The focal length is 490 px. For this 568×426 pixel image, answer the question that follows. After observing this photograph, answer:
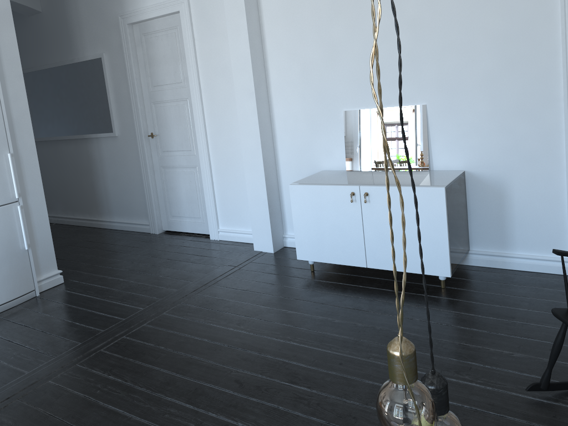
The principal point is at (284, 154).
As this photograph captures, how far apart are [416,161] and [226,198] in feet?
6.69

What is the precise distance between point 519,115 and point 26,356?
3.59m

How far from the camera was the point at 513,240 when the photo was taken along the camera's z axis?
352cm

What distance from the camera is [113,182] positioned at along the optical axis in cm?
590

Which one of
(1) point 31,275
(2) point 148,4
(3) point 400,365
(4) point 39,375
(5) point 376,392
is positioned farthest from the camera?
(2) point 148,4

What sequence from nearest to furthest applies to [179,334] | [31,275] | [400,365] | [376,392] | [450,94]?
[400,365], [376,392], [179,334], [450,94], [31,275]

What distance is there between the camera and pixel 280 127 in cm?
444

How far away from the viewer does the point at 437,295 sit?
325cm

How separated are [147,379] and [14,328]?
4.73 ft

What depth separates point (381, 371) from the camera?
2481 mm

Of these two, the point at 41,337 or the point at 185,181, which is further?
the point at 185,181

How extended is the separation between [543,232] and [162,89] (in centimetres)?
384

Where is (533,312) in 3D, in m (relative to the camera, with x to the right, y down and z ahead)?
(1.48, 0.94, 2.91)

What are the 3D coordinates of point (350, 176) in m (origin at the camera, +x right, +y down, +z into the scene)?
(0.97, 0.31, 7.11)

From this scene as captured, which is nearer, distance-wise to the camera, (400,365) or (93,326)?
(400,365)

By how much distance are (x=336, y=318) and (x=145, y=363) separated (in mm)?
1184

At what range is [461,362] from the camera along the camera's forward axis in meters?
2.49

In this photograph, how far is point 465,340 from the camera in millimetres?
2687

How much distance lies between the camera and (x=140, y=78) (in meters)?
5.41

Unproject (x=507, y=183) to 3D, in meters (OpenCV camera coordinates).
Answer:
(1.59, 0.21, 3.47)

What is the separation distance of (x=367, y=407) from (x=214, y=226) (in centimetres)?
308

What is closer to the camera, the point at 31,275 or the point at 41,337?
the point at 41,337

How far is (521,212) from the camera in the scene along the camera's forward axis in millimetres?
3454
